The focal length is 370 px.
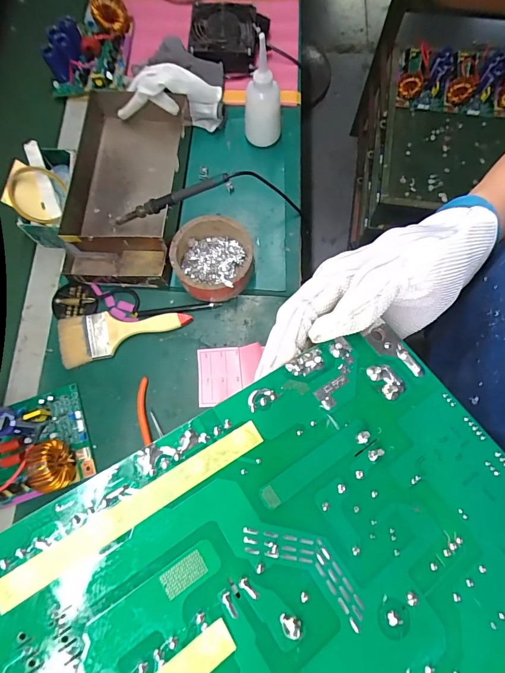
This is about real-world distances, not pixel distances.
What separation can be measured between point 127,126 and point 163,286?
325 millimetres

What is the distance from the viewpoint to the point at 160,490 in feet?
0.461

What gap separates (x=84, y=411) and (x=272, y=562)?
1.591 ft

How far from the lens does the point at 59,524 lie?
5.16 inches

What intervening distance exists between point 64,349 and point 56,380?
0.156ft

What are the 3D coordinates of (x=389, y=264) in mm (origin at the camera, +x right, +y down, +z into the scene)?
(65, -34, 175)

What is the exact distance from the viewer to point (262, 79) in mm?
557

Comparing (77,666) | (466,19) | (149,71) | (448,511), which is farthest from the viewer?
(466,19)

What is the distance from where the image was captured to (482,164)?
103.9 centimetres

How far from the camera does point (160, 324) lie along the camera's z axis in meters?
0.574

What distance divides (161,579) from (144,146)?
70.5 centimetres

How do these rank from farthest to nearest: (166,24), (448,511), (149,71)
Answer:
(166,24) → (149,71) → (448,511)

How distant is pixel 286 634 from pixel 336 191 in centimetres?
161.5

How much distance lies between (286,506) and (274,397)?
0.145 ft

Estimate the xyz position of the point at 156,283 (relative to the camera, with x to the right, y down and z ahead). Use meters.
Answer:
(-0.151, -0.083, 0.585)

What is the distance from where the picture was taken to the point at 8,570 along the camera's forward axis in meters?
0.122

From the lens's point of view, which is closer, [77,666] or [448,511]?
[77,666]

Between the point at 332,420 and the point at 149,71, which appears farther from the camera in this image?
the point at 149,71

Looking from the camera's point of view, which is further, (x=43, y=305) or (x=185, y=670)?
(x=43, y=305)

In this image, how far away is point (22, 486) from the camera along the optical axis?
0.507 m

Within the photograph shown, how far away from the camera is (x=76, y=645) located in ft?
0.382

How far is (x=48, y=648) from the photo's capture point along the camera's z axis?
11.6 centimetres

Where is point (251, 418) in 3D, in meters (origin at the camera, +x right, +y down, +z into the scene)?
(-0.001, 0.035, 0.159)
